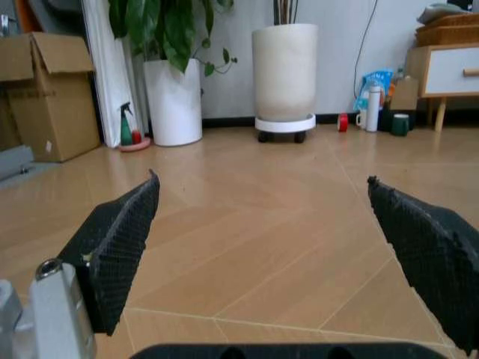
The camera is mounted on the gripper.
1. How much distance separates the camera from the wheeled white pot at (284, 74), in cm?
It's 139.7 cm away.
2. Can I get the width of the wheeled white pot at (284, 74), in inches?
Something like 14.7 in.
